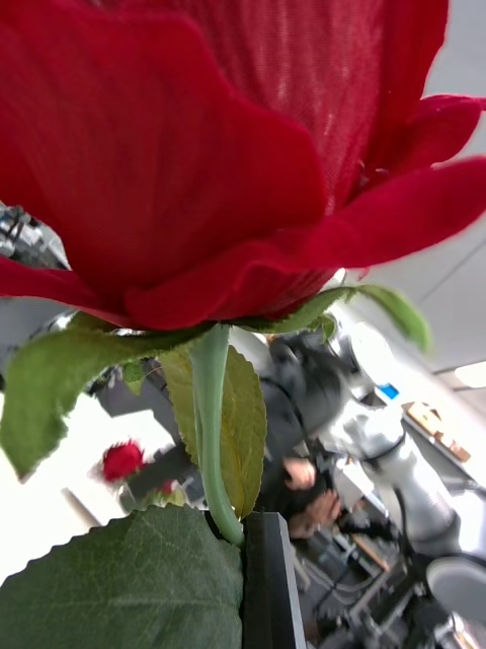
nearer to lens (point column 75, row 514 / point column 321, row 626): point column 75, row 514
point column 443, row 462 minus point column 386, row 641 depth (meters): 4.3
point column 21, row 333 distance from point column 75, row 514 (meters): 3.0
